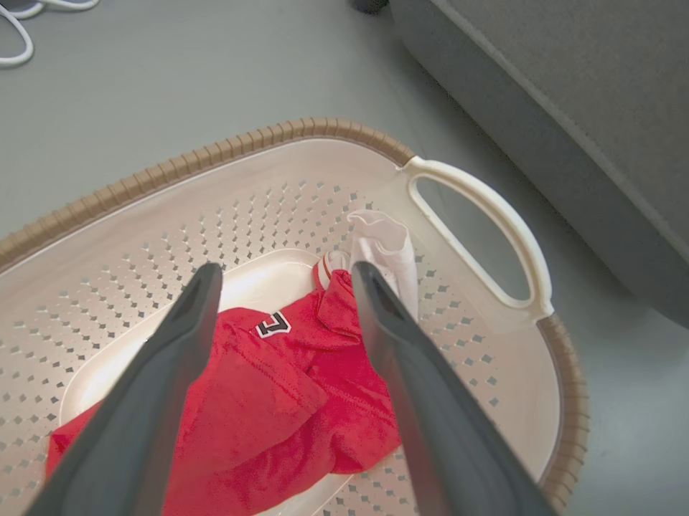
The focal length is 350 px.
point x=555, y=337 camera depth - 19.1 cm
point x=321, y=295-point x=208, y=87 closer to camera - point x=321, y=295
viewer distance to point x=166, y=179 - 17.7 cm
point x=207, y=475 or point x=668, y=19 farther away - point x=668, y=19
